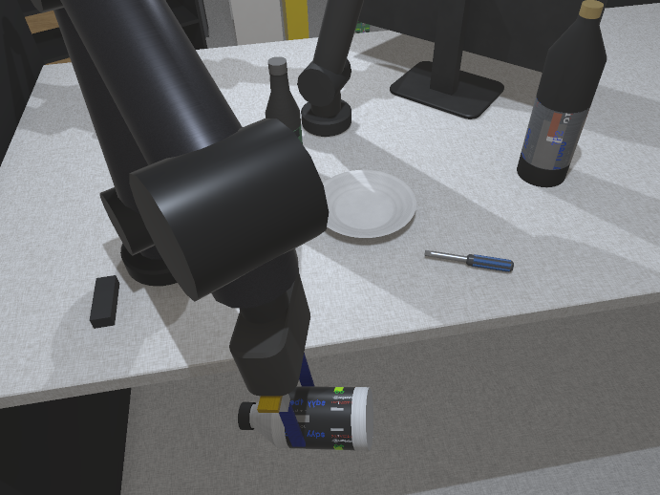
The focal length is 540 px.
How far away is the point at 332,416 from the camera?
564mm

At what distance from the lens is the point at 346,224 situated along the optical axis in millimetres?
929

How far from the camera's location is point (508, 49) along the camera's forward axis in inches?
42.66

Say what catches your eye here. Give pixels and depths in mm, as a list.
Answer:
- block [104,302]: 805 mm
- bottle [564,99]: 862 mm
- monitor [479,16]: 1079 mm

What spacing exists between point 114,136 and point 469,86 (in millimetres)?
845

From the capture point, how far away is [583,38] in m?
0.808

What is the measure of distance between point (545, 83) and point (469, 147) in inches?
8.95

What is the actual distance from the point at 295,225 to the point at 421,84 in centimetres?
94.6

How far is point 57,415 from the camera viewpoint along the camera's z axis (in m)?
1.181

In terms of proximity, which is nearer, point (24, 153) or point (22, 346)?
point (22, 346)

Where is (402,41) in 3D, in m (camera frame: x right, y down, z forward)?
(0.188, -0.533, 1.407)

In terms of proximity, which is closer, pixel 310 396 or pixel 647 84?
pixel 310 396

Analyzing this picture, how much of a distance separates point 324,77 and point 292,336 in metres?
0.680

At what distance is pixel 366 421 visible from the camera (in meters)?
0.561

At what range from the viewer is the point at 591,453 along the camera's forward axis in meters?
1.535

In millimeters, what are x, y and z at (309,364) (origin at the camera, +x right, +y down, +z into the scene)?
(-65, 378, 1765)

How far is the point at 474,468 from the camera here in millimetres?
1516

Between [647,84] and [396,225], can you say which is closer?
[396,225]
